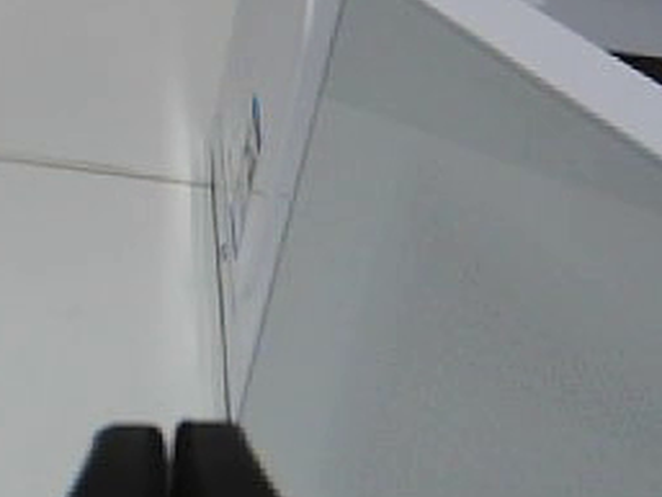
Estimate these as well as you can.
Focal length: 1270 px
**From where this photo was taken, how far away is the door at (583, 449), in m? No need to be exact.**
0.36 m

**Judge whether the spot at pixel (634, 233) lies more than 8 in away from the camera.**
Yes

